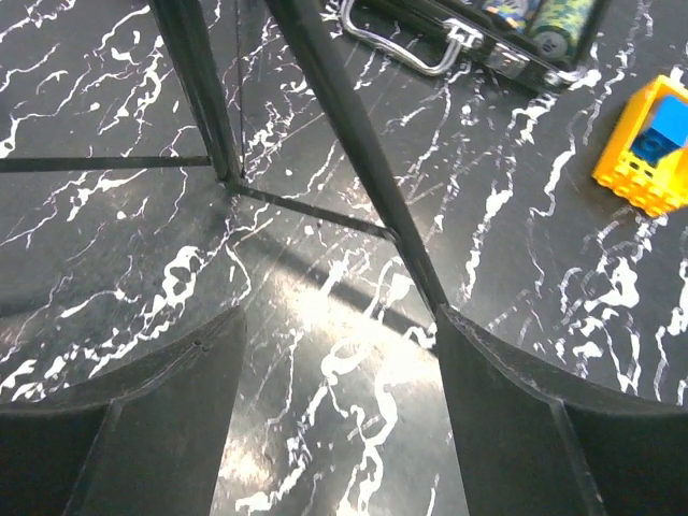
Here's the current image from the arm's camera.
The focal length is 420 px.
1. Distance from camera: which is greater, the stand leg at <355, 151> or the yellow block at <624, 166>?
The yellow block.
2. Please report the distance between the lens and the surface at <527, 449>.
The surface at <527, 449> sits about 7.6 cm away.
3. Identify whichever of the surface at <124, 349> and the surface at <640, 440> lies farther from the camera.
The surface at <124, 349> is further.
4. Estimate the true distance between the stand leg at <355, 151> and the yellow block at <624, 166>.
I'd say 28.7 cm.
